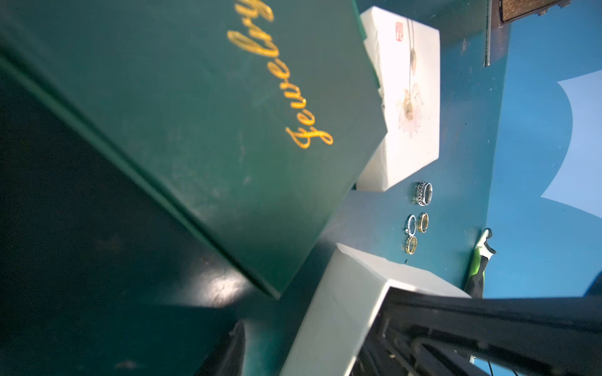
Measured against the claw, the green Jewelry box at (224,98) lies left.
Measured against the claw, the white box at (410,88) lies right.
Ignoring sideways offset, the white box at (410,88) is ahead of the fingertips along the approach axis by 78 mm.
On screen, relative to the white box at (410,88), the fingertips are lower.
